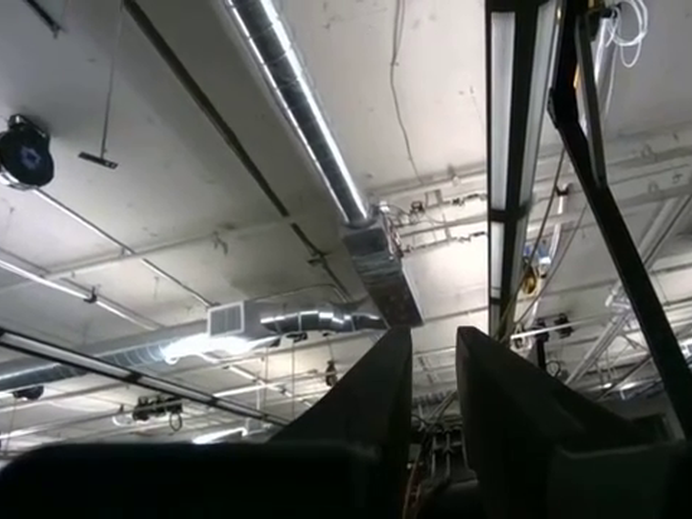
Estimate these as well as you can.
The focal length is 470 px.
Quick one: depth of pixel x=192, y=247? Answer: Its depth is about 246 cm.
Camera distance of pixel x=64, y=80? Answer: 160 cm or so.
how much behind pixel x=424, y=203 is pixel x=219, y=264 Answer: 38 cm behind.
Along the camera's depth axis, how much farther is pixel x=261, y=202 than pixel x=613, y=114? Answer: The gap is 41 cm.
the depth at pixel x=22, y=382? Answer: Approximately 352 cm.
